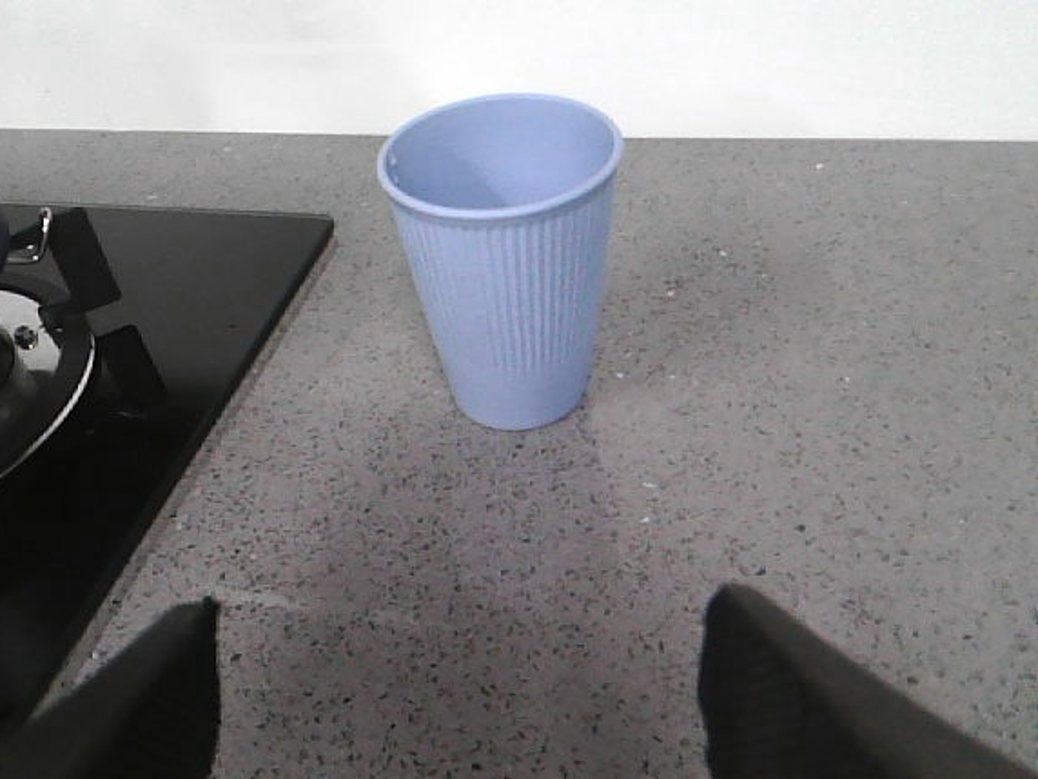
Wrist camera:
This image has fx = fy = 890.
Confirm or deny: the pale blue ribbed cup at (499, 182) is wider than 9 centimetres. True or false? False
